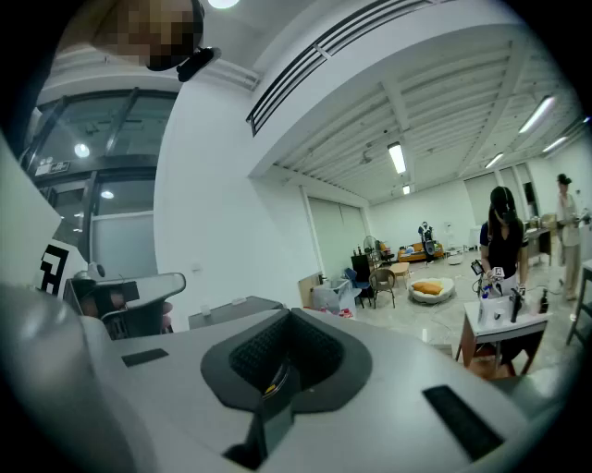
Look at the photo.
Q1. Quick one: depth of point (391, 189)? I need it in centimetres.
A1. 411.1 cm

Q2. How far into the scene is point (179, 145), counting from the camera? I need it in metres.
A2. 1.240 m

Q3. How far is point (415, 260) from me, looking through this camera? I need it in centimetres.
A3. 408.3 cm

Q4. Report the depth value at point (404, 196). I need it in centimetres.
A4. 433.9 cm

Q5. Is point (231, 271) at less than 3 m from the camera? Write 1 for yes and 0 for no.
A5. 1

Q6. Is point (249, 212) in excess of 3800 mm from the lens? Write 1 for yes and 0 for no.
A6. 0

